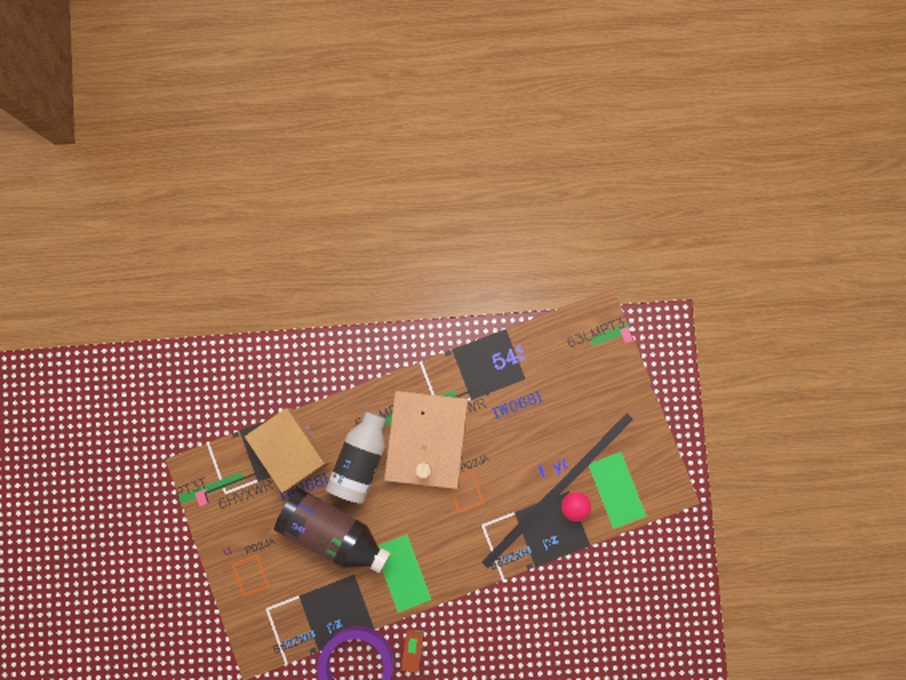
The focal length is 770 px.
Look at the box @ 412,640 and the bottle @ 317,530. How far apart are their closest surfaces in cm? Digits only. 8.9
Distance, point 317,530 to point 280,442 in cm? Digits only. 13.0
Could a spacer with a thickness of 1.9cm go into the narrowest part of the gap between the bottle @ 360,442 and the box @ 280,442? No
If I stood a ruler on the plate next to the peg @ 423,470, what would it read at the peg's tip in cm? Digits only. 2.4
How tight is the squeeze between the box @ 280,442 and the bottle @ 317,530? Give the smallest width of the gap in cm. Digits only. 0.7
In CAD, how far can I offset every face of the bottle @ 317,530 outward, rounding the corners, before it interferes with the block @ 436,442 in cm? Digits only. 6.2
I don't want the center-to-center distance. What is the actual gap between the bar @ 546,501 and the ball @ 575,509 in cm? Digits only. 1.0
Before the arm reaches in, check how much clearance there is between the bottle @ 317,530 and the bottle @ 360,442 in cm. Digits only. 1.5
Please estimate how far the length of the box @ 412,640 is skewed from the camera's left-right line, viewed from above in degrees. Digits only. 82
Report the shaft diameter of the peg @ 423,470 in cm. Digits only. 1.9
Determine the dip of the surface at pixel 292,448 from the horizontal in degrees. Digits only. 0
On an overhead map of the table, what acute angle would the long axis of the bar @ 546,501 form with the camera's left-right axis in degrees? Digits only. 45
